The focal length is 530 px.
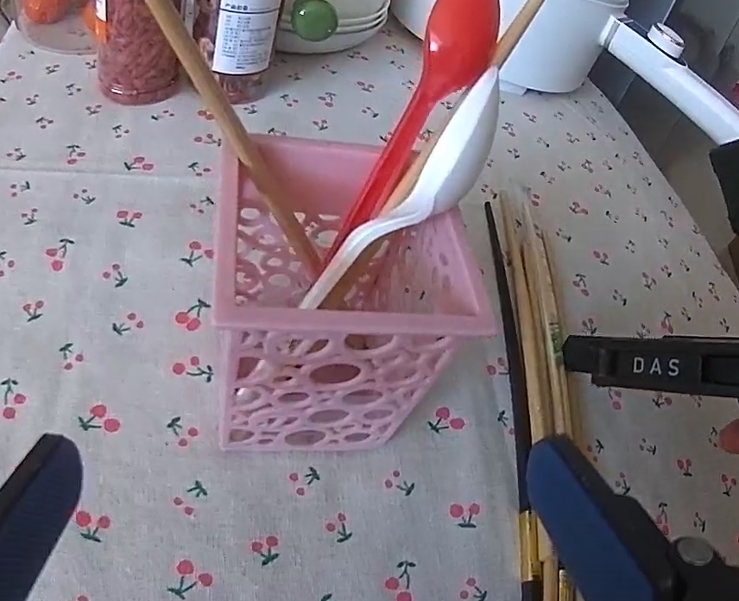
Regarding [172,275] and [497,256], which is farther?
[497,256]

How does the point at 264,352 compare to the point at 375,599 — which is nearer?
the point at 264,352

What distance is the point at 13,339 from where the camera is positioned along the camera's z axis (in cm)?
19.6

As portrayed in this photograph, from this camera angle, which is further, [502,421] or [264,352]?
[502,421]

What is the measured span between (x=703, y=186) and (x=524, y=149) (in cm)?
107.9

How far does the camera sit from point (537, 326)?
280mm

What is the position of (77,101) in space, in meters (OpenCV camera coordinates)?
(-0.188, -0.131, 0.291)

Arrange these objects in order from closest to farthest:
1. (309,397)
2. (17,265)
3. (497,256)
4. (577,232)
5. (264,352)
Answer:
(264,352), (309,397), (17,265), (497,256), (577,232)

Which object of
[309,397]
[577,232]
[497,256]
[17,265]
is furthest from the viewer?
[577,232]

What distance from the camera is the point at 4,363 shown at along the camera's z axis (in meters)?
0.19

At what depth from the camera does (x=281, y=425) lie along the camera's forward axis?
0.608 feet

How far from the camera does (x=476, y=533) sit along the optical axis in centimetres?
20.9

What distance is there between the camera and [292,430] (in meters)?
0.19

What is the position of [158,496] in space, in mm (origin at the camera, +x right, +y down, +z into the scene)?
(-79, 76, 181)

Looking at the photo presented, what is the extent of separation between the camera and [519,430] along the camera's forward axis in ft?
0.79

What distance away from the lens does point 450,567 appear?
0.20 meters

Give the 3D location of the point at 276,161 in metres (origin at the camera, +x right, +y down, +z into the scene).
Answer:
(-0.030, -0.046, 0.170)

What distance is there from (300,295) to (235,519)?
0.316ft

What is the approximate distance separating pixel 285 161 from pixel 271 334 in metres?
0.07

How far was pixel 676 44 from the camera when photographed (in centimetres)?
35.9

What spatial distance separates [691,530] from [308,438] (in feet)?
0.72

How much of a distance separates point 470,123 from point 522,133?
0.29 meters

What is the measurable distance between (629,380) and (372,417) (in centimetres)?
10.5
